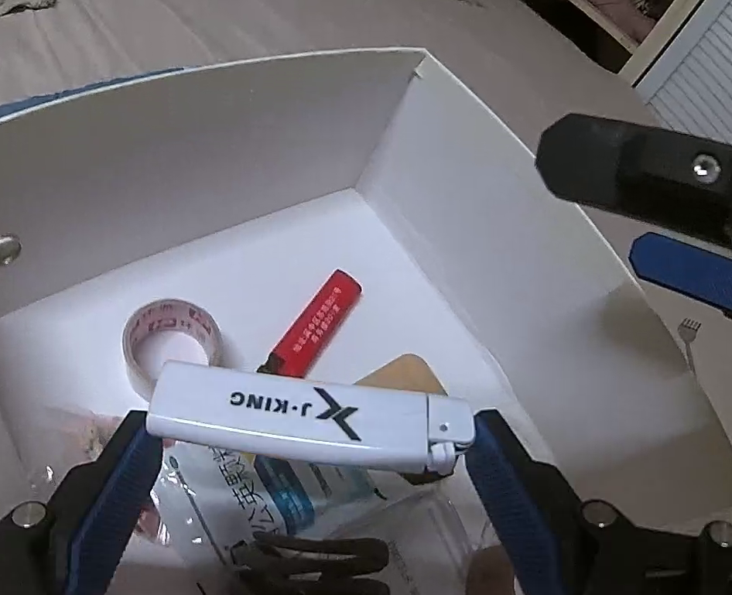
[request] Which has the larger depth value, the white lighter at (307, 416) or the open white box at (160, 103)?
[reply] The open white box
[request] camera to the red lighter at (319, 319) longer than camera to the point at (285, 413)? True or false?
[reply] True
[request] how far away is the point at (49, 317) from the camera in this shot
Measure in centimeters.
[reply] Approx. 19.5 centimeters
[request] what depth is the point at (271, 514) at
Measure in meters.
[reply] Approx. 0.182 meters
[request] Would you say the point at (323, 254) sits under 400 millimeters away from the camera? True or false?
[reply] True
